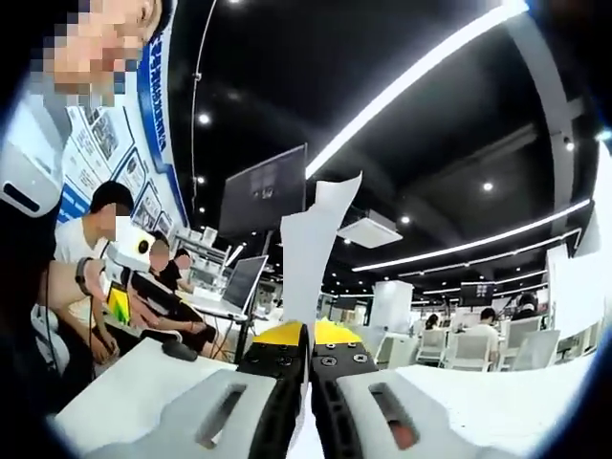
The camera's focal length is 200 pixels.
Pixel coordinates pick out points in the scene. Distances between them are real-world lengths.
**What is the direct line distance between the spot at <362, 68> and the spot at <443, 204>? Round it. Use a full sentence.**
Measured point to point, the spot at <362, 68> and the spot at <443, 204> are 2.4 meters apart.

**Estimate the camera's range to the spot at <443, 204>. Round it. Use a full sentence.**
The estimated depth of the spot at <443, 204> from the camera is 2.7 meters.

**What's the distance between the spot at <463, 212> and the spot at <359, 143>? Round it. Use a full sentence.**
The distance from the spot at <463, 212> to the spot at <359, 143> is 2.2 meters.

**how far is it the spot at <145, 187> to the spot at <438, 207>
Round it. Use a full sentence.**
Going straight from the spot at <145, 187> to the spot at <438, 207> covers 4.4 meters.

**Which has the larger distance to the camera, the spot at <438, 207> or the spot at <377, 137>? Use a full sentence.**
Of the spot at <438, 207> and the spot at <377, 137>, the camera is farther from the spot at <438, 207>.

